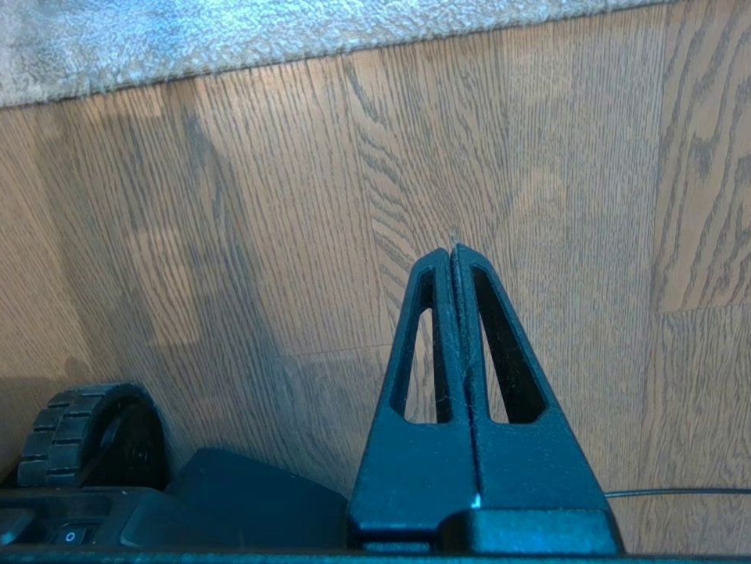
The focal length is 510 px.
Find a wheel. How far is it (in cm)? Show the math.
Location: (93, 445)
Endpoints: (28, 434), (163, 435)
Apparent span = sqrt((163 - 28)**2 + (435 - 434)**2) = 135 px
True span ~ 12.6 cm
Depth = focal length * true span / apparent span = 510 * 12.6 / 135 = 47.6 cm
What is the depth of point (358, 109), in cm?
41.4
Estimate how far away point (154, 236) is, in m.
0.465
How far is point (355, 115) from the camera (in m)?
0.416
